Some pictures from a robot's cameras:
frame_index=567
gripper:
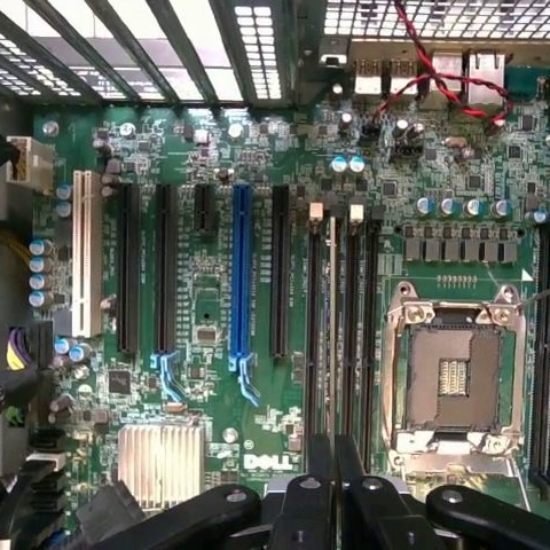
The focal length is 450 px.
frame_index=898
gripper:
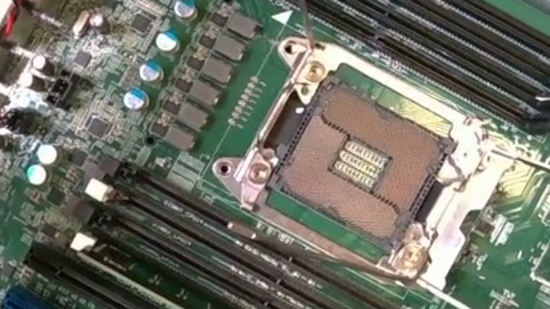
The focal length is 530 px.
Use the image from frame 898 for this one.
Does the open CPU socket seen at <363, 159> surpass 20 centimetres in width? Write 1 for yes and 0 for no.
0
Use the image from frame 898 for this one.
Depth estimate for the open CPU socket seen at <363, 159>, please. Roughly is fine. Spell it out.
Twenty-two centimetres.
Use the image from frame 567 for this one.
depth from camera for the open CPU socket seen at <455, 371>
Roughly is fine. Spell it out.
Twenty-five centimetres.
